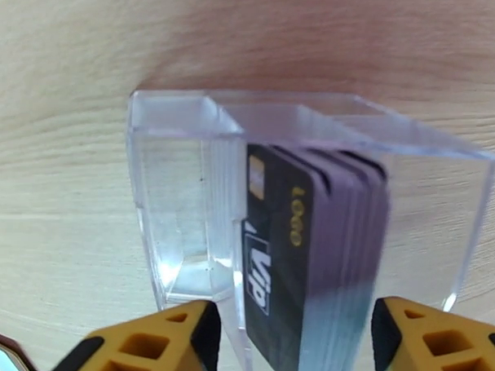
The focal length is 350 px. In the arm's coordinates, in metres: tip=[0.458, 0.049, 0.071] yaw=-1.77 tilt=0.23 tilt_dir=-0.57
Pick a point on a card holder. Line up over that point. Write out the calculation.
Card holder: pixel (183, 192)
Where the gripper would land: (285, 219)
Gap right in the image ≈ -0.044 m
Gap up in the image ≈ 0.015 m
Image right, in the arm's axes = (cos(yaw), sin(yaw)) = (cos(-1.77), sin(-1.77)) = (-0.198, -0.980)
Image up, in the arm's axes = (-sin(yaw), cos(yaw)) = (0.980, -0.198)
Move = gap right × image right + gap up × image up = -0.044 × (-0.198, -0.980) + 0.015 × (0.980, -0.198) = (0.023, 0.040) m
New position = tip + move = (0.458, 0.049) + (0.023, 0.040) = (0.481, 0.089) m
Distance to move = √(0.023² + 0.040²) = 0.046 m
Lined up to begin with (within 0.02 m)? 0.046 ≥ 0.02, so no
